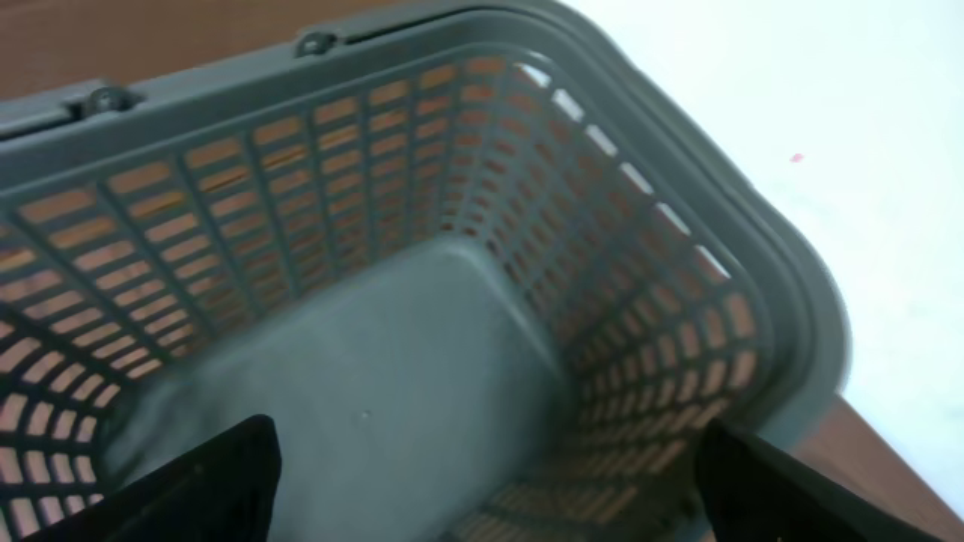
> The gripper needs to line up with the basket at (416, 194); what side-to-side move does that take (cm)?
5.9 cm left
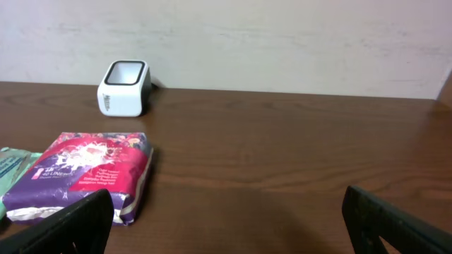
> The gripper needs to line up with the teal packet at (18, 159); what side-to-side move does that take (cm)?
27.9 cm left
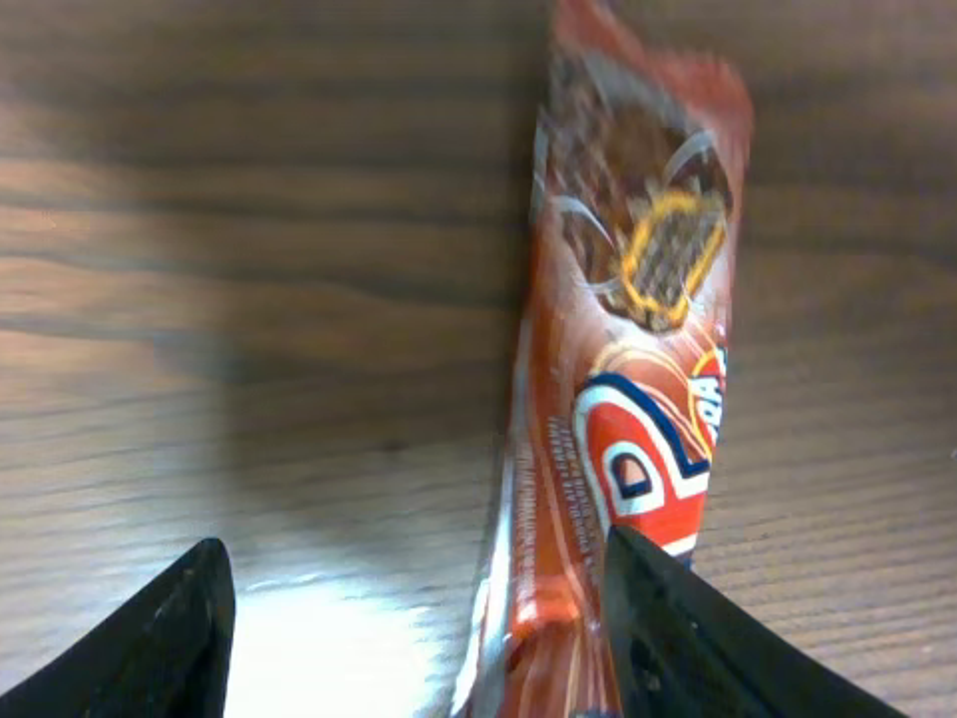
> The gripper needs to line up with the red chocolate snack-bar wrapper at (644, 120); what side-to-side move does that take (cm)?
4.8 cm right
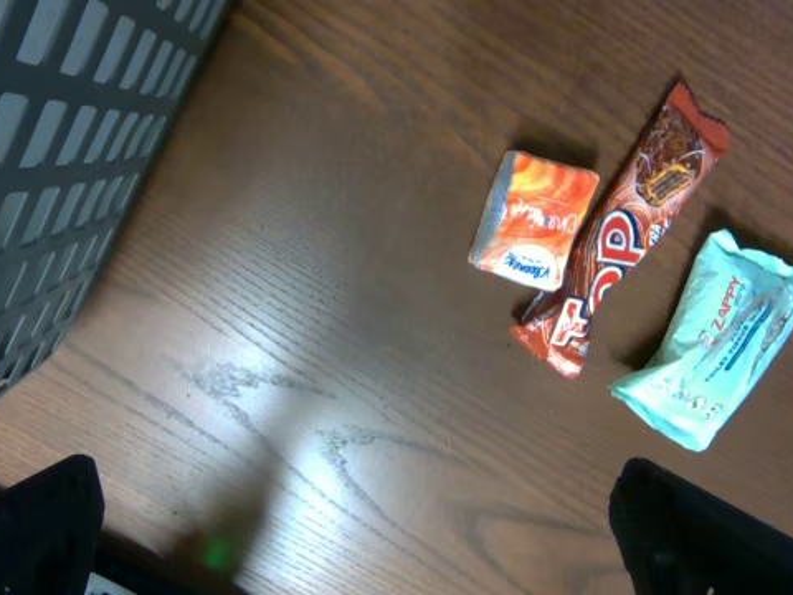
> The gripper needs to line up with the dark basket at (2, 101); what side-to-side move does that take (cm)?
10.8 cm left
